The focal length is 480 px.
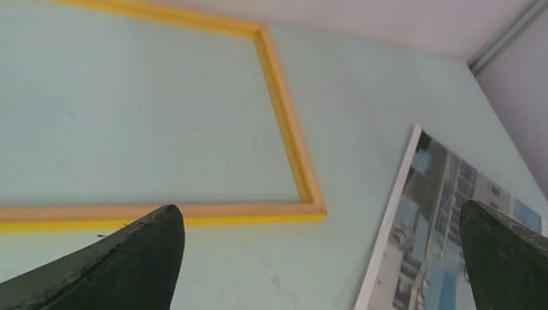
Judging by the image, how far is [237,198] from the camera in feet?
1.864

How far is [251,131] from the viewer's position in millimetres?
637

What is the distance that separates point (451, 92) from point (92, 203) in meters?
0.696

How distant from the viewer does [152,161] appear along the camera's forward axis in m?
0.551

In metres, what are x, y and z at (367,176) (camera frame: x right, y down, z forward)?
(0.135, 0.030, 0.680)

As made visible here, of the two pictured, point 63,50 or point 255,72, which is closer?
point 63,50

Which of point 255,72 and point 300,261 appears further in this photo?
point 255,72

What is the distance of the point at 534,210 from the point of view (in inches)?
31.79

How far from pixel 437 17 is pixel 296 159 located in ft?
1.523

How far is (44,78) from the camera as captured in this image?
55.4cm

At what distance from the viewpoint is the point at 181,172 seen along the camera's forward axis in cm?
55.7

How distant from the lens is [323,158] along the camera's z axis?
2.184ft

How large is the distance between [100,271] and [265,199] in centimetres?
48.6

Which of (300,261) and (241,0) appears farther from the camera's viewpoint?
(241,0)

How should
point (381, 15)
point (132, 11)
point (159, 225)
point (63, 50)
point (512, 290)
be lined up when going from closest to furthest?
1. point (512, 290)
2. point (159, 225)
3. point (63, 50)
4. point (132, 11)
5. point (381, 15)

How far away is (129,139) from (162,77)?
11.1 centimetres

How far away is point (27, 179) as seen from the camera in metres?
0.482

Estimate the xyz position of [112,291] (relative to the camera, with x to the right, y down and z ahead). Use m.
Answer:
(-0.034, 0.029, 0.105)

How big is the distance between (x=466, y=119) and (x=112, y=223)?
0.677 metres

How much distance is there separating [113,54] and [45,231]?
9.81 inches

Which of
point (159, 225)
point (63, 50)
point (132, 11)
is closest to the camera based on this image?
point (159, 225)

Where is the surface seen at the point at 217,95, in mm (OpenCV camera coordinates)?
(-73, -79, 649)

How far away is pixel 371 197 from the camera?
2.167 feet
